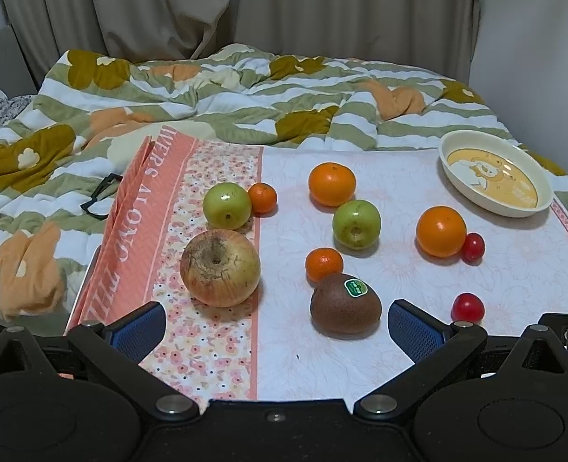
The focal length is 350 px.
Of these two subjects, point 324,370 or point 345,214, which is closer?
point 324,370

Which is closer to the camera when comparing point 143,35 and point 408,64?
point 143,35

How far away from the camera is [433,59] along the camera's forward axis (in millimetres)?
1457

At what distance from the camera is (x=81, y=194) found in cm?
73.6

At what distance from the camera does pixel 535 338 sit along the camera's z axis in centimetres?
8.0

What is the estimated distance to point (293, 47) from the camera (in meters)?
1.448

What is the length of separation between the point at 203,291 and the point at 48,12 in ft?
5.345

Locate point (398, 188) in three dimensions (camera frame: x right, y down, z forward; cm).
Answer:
(15.7, -5.8, 45.8)

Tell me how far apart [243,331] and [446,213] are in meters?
0.247

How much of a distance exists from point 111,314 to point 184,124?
65.6 cm

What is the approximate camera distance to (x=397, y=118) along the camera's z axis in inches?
39.01

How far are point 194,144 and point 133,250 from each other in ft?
0.796

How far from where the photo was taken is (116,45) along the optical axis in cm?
123.4

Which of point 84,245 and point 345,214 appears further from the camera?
point 84,245

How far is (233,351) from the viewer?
297 mm

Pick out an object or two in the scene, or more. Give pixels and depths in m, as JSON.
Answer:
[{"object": "empty cream plate", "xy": [453, 147], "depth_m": 0.508}, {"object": "brown kiwi", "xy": [345, 304], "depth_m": 0.289}, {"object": "rumpled striped floral quilt", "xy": [183, 105], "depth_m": 0.990}, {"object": "yellowish apple", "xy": [220, 268], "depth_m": 0.295}]

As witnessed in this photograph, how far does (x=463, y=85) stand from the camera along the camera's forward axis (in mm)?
1200

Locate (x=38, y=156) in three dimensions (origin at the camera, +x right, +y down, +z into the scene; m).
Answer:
(-0.710, -0.215, 0.807)
